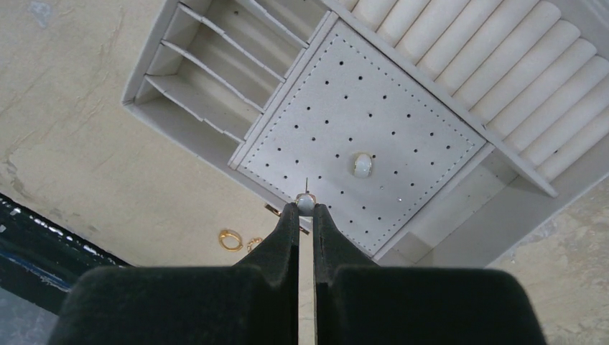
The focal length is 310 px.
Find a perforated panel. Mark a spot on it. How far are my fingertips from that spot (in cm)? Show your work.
Where the fingertips would meet: pixel (306, 209), depth ≈ 15.0 cm
Perforated panel: pixel (374, 93), depth ≈ 16.0 cm
Forward = object depth − fingertip depth = 16.0 − 15.0 = 1.0 cm
Right of the fingertips ≈ 3.4 cm
Down from the fingertips ≈ -5.8 cm
Straight-line distance = √(forward² + right² + down²) = √(1.0² + 3.4² + (-5.8)²) = 6.8 cm
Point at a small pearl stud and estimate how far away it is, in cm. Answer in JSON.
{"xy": [306, 203], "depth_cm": 13.8}
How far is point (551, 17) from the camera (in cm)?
14.6
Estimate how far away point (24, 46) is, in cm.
23.3
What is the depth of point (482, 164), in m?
0.204
